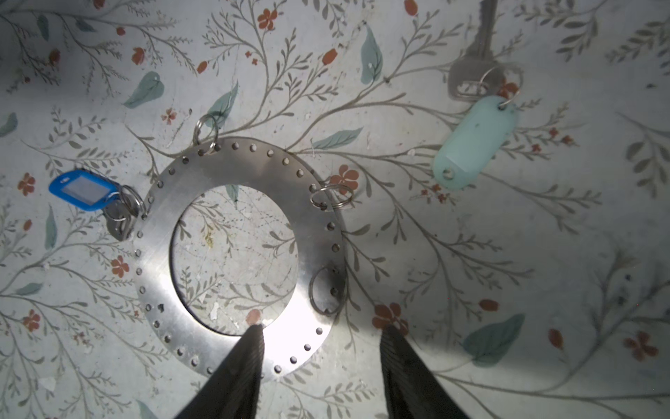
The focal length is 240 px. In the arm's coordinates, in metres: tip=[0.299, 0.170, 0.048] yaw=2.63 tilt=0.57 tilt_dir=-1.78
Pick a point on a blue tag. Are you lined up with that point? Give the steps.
Blue tag: at (77, 186)
Spot straight below the gripper: (333, 305)
Offset right in the picture ~ -0.174 m
Offset up in the picture ~ 0.067 m
Picture right, in the arm's axes = (cos(yaw), sin(yaw)) = (cos(2.63), sin(2.63)) = (-0.872, 0.490)
Picture up, in the arm's axes = (-sin(yaw), cos(yaw)) = (-0.490, -0.872)
Move = offset right * picture right + offset up * picture up = -0.174 * (-0.872, 0.490) + 0.067 * (-0.490, -0.872) = (0.119, -0.144) m
Target = tip + move = (0.299, 0.170) + (0.119, -0.144) = (0.418, 0.026) m
Length of the move = sqrt(0.119**2 + (-0.144)**2) = 0.187 m
Lined up (within 0.02 m)? 0.187 >= 0.02, so no
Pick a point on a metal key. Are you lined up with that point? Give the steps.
Metal key: at (471, 67)
Spot straight below the gripper: (333, 305)
Offset right in the picture ~ 0.074 m
Offset up in the picture ~ 0.119 m
Picture right, in the arm's axes = (cos(yaw), sin(yaw)) = (cos(2.63), sin(2.63)) = (-0.872, 0.490)
Picture up, in the arm's axes = (-sin(yaw), cos(yaw)) = (-0.490, -0.872)
Move = offset right * picture right + offset up * picture up = 0.074 * (-0.872, 0.490) + 0.119 * (-0.490, -0.872) = (-0.123, -0.068) m
Target = tip + move = (0.299, 0.170) + (-0.123, -0.068) = (0.176, 0.102) m
Length of the move = sqrt((-0.123)**2 + (-0.068)**2) = 0.141 m
Lined up (within 0.02 m)? 0.141 >= 0.02, so no
